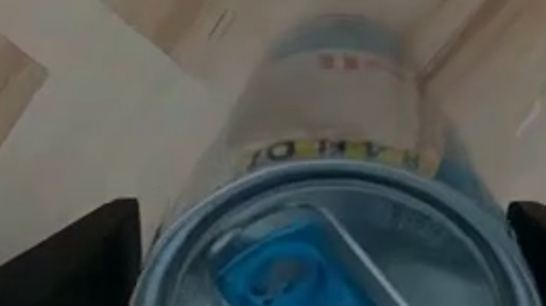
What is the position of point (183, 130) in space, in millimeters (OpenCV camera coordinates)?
(-29, -7, 225)

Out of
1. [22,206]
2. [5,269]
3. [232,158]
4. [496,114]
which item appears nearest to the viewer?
[5,269]

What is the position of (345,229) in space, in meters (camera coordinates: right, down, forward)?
(0.009, 0.010, 0.089)

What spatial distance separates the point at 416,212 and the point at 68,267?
0.04 meters

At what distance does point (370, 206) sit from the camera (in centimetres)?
8.8

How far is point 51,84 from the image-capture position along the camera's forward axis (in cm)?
22.4

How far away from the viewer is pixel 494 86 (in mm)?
208

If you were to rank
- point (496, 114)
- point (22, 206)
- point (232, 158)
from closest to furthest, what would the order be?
1. point (232, 158)
2. point (496, 114)
3. point (22, 206)

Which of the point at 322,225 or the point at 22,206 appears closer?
the point at 322,225

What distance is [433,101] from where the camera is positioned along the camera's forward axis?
0.21 metres

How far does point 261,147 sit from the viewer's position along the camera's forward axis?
95mm

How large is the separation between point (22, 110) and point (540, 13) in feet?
0.55

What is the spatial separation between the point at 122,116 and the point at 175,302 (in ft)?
0.47

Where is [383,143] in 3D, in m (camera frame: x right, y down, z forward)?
(0.015, -0.001, 0.093)

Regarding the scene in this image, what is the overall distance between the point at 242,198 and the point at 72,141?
0.513 feet

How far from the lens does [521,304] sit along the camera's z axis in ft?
0.29

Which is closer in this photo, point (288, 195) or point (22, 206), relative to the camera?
point (288, 195)

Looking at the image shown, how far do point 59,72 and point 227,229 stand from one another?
0.500ft

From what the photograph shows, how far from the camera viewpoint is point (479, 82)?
0.21m

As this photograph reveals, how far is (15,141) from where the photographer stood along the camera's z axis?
0.762ft

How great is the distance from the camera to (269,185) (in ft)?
0.29

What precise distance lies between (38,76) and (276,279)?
0.526ft

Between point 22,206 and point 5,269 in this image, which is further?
point 22,206
